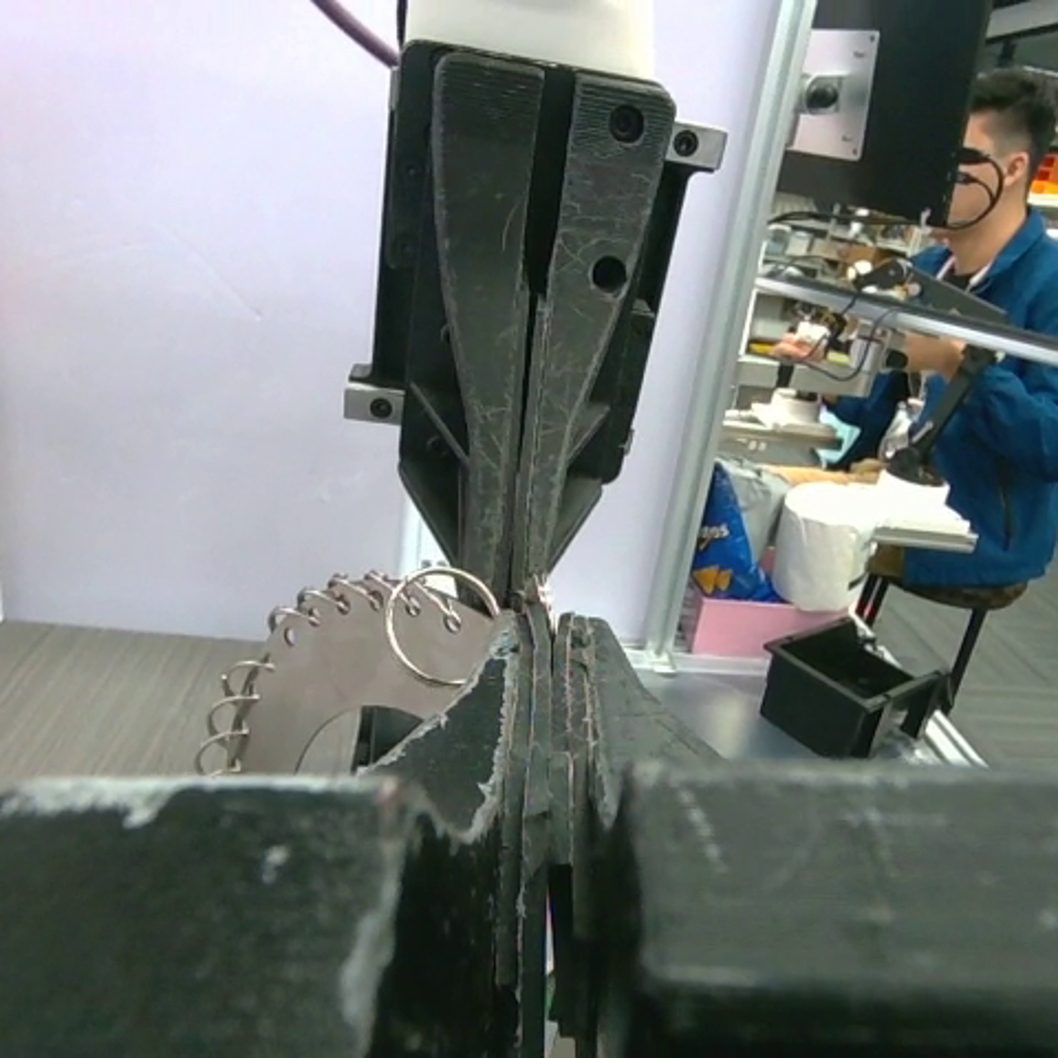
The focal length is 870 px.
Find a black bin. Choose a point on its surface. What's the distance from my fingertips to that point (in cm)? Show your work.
Where the fingertips would meet: pixel (555, 639), depth: about 14.9 cm
Black bin: pixel (834, 695), depth: about 77.0 cm
Forward = object depth - fingertip depth = 77.0 - 14.9 = 62.1 cm
Right of the fingertips: about 23.4 cm
Down from the fingertips: about 12.6 cm
Total distance = sqrt(forward^2 + right^2 + down^2) = sqrt(62.1^2 + 23.4^2 + 12.6^2) = 67.5 cm
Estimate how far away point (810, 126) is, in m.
0.875
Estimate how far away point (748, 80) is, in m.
0.737
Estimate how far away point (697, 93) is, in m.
0.735
